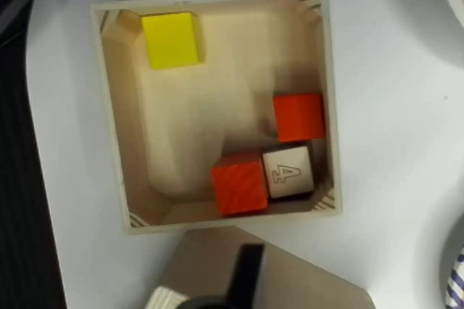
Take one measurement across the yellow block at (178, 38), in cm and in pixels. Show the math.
Actual size ≈ 3.3 cm
Opposite edges: (145, 43), (201, 36)
Apparent size = √((201 − 145)² + (43 − 36)²) = 56 px
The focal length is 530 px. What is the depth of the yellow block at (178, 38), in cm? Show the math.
Depth = focal length × actual size / apparent size = 530 × 3.3 / 56 = 31.2 cm
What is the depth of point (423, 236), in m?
0.39
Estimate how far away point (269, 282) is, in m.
0.32
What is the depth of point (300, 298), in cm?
31.9
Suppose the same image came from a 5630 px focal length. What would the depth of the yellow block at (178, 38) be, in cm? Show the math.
Depth = focal length × actual size / apparent size = 5630 × 3.3 / 56 = 331.8 cm
